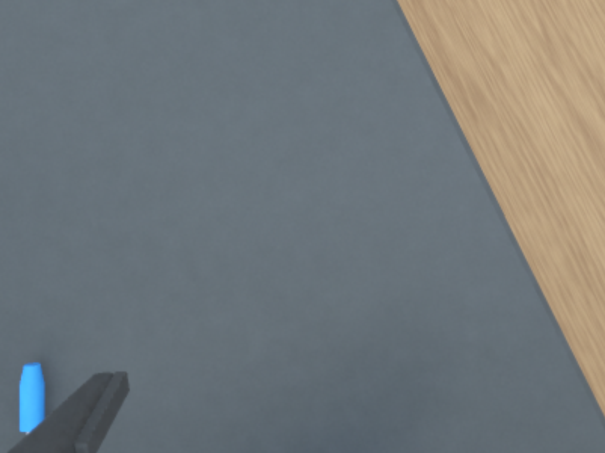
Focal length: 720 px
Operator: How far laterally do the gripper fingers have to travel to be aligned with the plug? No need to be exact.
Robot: Left: 12 centimetres.
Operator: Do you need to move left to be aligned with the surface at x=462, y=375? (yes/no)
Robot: No.
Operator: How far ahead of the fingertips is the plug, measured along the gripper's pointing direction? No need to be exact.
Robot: About 8 centimetres.
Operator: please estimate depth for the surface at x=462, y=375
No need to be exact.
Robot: About 23 centimetres.
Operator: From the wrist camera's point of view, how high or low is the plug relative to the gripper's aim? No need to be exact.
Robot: Down: 6 centimetres.
